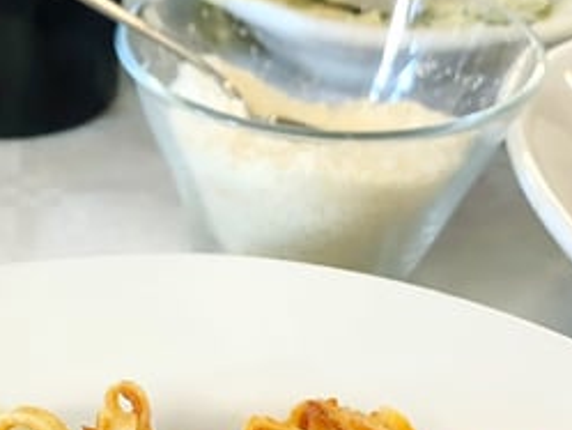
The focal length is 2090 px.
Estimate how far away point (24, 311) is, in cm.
53.2
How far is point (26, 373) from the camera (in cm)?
52.4
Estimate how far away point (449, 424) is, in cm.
51.7
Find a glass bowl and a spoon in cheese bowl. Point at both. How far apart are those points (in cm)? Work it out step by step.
Glass bowl: pixel (350, 97), depth ~ 63.6 cm
Spoon in cheese bowl: pixel (203, 63), depth ~ 60.8 cm
Difference across the image ~ 4.6 cm
Depth difference = 63.6 - 60.8 = 2.8 cm
Total distance = sqrt(difference across the image**2 + depth difference**2) = sqrt(4.6**2 + 2.8**2) = 5.4 cm
